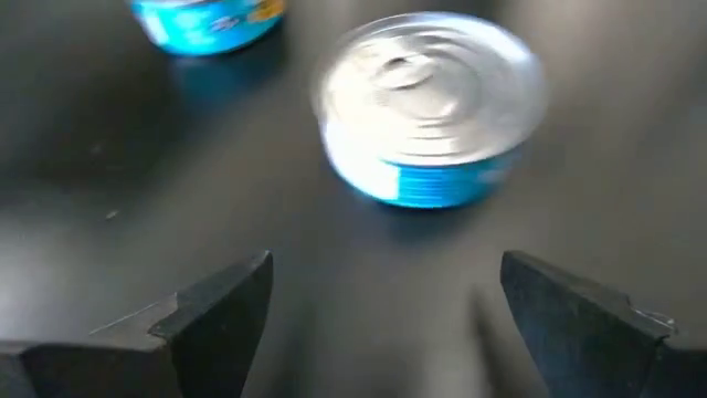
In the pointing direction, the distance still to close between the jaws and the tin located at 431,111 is 3.5 centimetres.
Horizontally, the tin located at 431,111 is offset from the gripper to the right.
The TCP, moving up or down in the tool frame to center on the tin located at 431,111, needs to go 4.2 centimetres up.
